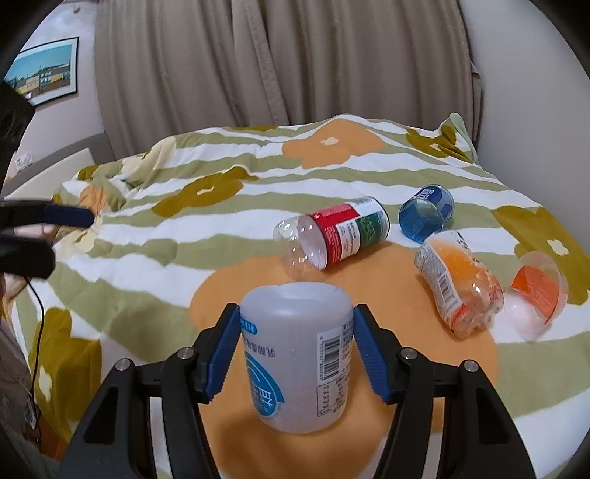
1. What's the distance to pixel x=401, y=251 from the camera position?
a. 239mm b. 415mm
a
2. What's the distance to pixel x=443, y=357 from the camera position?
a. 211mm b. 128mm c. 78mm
b
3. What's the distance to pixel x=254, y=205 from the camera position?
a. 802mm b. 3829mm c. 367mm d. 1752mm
c
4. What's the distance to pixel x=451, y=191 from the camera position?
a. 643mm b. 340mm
b
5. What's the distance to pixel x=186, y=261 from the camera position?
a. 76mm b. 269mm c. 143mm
b
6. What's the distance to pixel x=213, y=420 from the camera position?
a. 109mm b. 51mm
a
